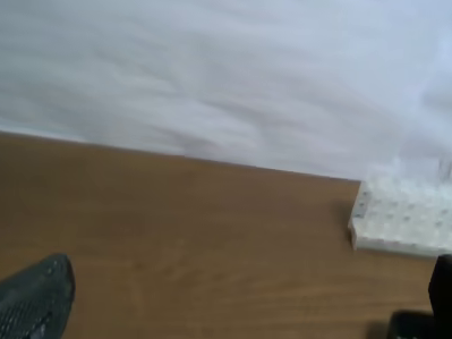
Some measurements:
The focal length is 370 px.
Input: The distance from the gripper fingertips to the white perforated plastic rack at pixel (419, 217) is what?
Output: ~43.8 cm
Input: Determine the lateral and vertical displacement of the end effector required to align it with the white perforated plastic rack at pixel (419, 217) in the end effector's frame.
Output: right: 21.0 cm, down: 22.0 cm
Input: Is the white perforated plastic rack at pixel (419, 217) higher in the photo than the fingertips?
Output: yes
